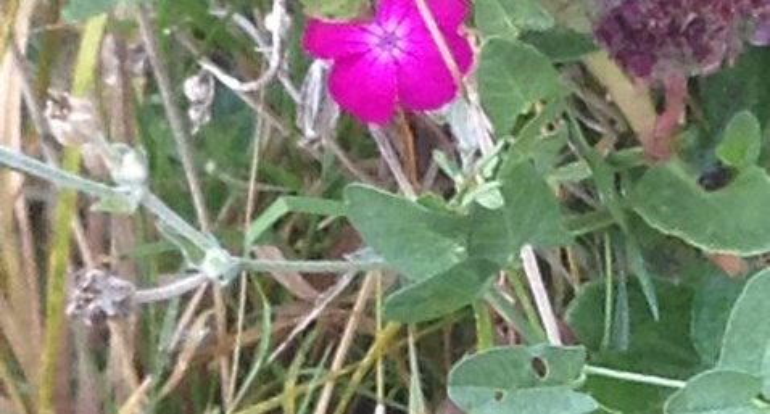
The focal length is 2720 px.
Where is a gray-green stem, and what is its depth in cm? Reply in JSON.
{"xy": [633, 377], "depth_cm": 48.6}
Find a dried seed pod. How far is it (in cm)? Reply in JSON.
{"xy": [316, 103], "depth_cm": 52.4}
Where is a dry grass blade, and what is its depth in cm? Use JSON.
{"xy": [314, 313], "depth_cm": 55.9}
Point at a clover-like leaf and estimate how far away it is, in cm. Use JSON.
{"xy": [406, 232], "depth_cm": 47.0}
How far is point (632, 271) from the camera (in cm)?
52.5
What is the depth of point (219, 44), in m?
0.573
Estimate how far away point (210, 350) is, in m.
0.569
